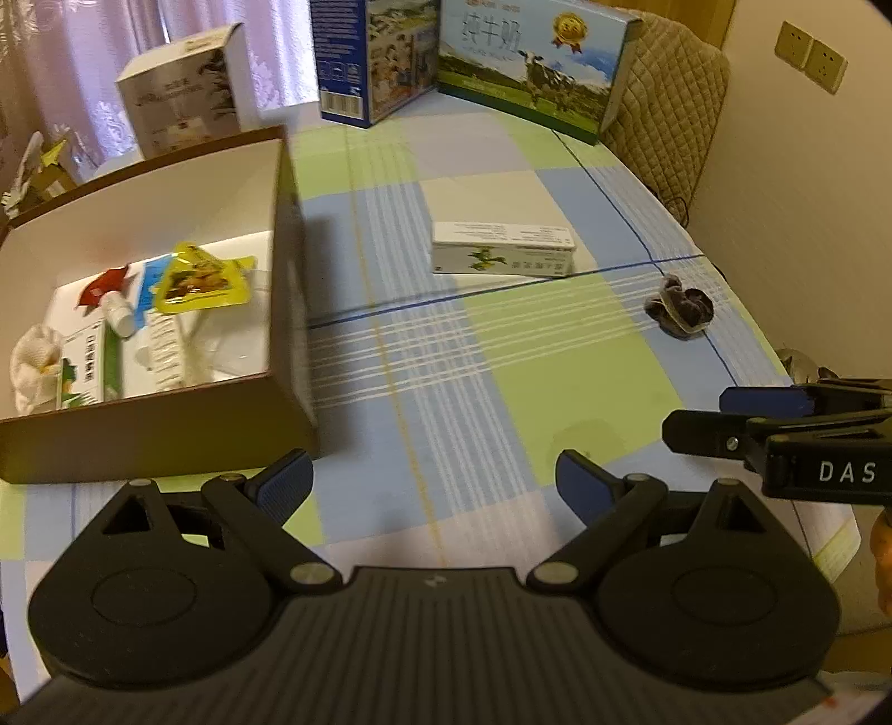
Q1. For someone behind the camera facing the same way, is the brown box @ (230, 187) on their right-hand side?
A1. No.

Q2. If the yellow snack pouch were pushed sideways toward the image's middle, would it go right or left?
A2. Right.

